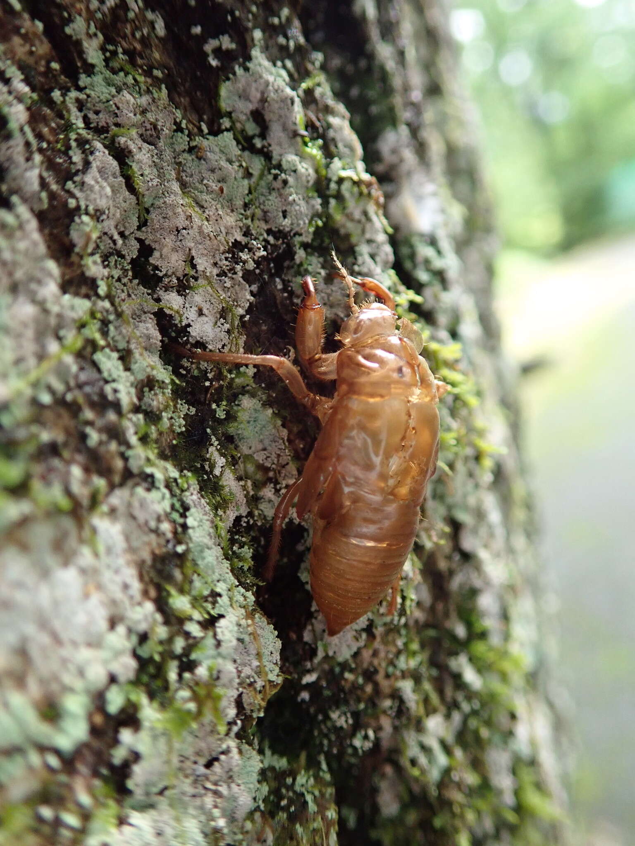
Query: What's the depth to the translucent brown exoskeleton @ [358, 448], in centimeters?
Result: It's roughly 5.6 cm from the lens.
